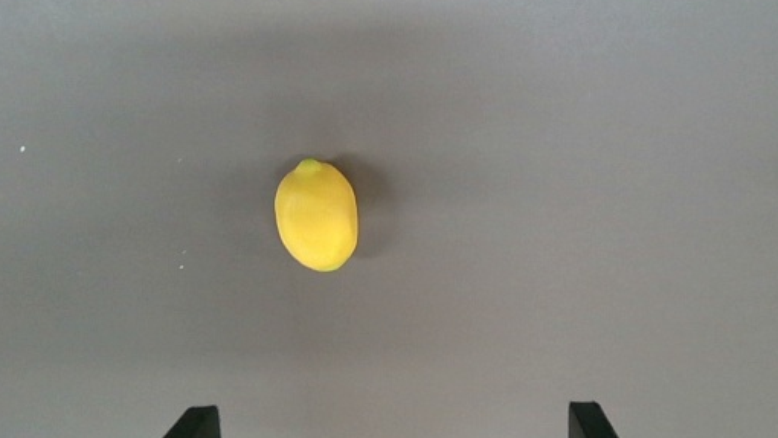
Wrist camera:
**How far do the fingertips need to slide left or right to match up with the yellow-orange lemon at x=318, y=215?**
Left: 0.072 meters.

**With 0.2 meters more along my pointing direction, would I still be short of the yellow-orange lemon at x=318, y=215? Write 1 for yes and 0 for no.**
1

